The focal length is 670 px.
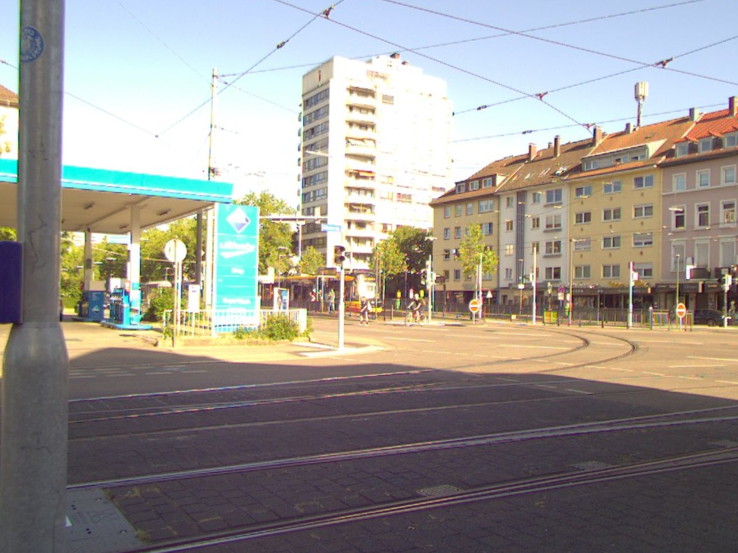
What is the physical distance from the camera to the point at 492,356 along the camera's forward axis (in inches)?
605

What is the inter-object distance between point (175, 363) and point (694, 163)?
60.6m

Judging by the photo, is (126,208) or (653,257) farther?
(653,257)

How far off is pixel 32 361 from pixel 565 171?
68.0 metres

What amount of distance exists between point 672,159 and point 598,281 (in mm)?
13289

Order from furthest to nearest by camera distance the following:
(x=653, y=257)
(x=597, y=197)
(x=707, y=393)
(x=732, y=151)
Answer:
(x=597, y=197), (x=653, y=257), (x=732, y=151), (x=707, y=393)

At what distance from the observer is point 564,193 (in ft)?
245

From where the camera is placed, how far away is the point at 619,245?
68.8 m

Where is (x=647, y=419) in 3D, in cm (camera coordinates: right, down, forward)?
(316, 157, 781)

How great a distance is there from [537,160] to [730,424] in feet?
251

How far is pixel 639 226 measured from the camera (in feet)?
220

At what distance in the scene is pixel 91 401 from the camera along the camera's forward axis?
802cm

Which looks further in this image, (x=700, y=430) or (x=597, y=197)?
(x=597, y=197)

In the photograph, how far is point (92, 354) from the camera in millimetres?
14618

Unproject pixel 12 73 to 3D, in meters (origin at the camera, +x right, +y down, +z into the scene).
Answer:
(-0.84, -0.46, 1.53)

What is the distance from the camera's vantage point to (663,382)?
11276mm

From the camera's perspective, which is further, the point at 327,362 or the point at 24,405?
the point at 327,362

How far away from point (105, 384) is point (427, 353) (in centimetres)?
816

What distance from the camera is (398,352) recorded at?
16.4 m

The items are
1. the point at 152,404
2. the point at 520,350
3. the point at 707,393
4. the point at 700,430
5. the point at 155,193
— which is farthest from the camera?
the point at 155,193

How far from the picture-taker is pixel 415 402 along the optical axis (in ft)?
27.8

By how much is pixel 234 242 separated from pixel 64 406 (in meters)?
12.4

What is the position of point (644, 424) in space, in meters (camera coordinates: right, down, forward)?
(2.99, 1.56, 7.47)
